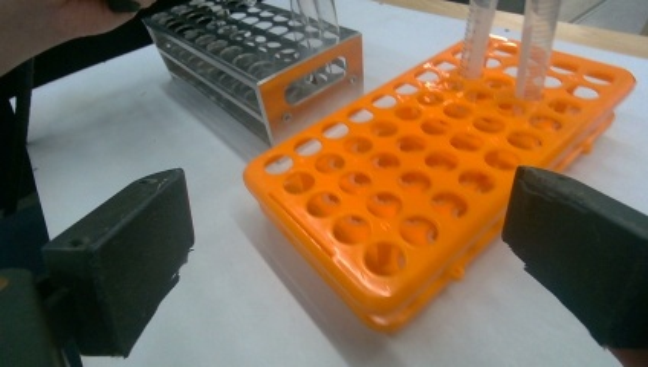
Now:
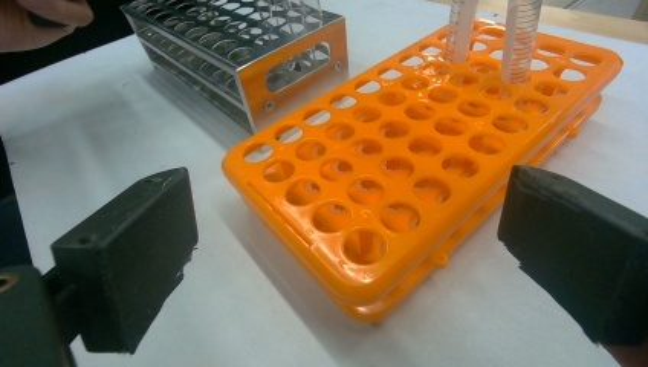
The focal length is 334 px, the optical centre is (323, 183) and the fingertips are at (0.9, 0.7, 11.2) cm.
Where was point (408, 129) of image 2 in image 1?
[424, 143]
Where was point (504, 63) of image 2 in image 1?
[518, 81]
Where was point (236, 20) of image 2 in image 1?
[255, 34]
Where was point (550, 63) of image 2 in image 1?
[564, 81]
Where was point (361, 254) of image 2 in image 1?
[379, 266]
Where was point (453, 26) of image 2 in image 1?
[467, 44]
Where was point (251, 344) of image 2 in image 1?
[269, 352]
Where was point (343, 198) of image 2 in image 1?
[362, 210]
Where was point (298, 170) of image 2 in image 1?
[318, 182]
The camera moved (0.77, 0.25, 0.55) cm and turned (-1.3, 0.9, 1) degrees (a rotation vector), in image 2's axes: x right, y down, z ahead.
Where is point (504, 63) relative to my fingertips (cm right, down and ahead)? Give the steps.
Same point in image 1: (518, 81)
Lens distortion: small
Without the rotation = (518, 81) rotated by (1.3, -0.9, -1) degrees = (511, 70)
Disparity in x = 511 − 504 = 7 px, too small to triangulate
Estimated depth ≈ 20.7 cm
Right of the camera = (x − centre x) × depth ÷ focal length = (504 − 323) × 20.7 ÷ 334 = 11.2 cm
Down from the camera = (y − centre y) × depth ÷ focal length = (63 − 183) × 20.7 ÷ 334 = -7.4 cm
From the fingertips = (right, down, depth) − fingertips = (11.2, -7.4, 20.7) − (0.9, 0.7, 11.2) = (10.3, -8.1, 9.5) cm
Between the fingers? no
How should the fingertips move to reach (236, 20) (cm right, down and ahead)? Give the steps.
Same point in image 1: (255, 34)
Lens distortion: small, but the shift is too small to rely on once the turn is undone
Estimated depth ≈ 27.6 cm
Right of the camera ≈ -7.3 cm
Down from the camera ≈ -13.6 cm
From the fingertips = (right, down, depth) − fingertips = (-7.3, -13.6, 27.6) − (0.9, 0.7, 11.2) = (-8.2, -14.3, 16.4) cm
Between the fingers? no
